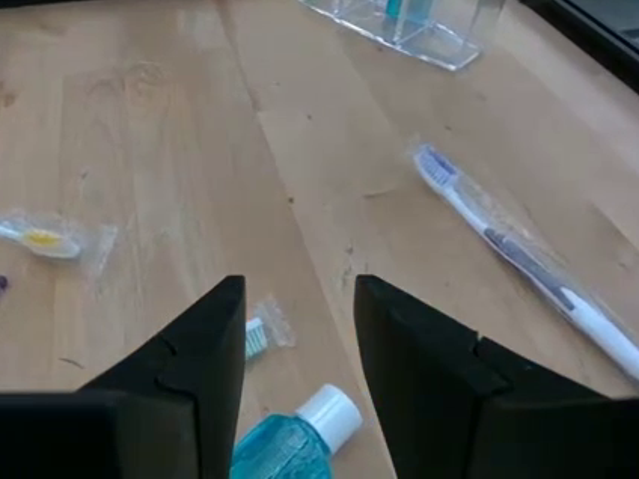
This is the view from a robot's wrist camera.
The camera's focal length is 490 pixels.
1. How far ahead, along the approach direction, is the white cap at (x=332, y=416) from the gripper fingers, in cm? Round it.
6
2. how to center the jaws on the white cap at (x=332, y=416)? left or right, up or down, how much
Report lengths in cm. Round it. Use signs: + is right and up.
+2, -9
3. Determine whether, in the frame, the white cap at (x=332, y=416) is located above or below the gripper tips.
below
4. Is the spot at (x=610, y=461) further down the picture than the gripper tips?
yes
